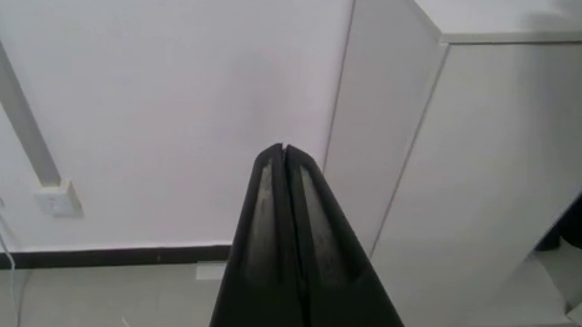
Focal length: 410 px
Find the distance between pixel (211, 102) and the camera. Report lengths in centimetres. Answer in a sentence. Measured from the camera, pixel (211, 102) is 75.5 centimetres away.
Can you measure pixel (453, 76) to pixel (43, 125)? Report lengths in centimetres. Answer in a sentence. The actual distance between pixel (453, 76) and pixel (43, 125) is close to 70.7 centimetres.
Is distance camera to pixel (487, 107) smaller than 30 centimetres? No.
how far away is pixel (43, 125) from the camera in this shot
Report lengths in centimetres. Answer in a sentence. Pixel (43, 125) lies at roughly 73.9 centimetres from the camera.
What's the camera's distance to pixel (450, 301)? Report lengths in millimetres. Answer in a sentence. The distance between the lens and pixel (450, 301) is 775 millimetres.
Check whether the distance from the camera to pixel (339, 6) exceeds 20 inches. Yes.
